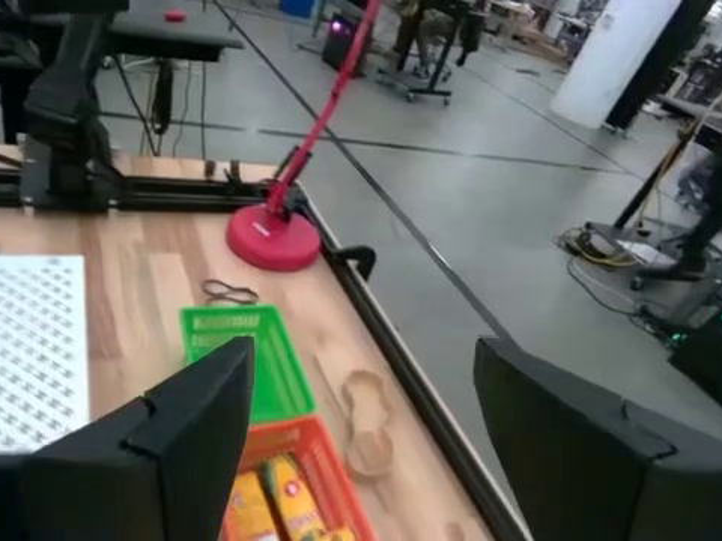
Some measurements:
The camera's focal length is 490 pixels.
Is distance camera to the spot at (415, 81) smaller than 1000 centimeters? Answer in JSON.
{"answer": true}
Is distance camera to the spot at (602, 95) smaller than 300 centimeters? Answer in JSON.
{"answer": false}
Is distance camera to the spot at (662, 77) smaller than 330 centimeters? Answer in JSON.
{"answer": false}
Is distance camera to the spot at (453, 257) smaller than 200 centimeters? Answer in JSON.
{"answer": false}
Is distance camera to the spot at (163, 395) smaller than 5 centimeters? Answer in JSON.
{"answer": false}
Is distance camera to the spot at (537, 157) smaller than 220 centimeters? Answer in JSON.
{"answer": false}
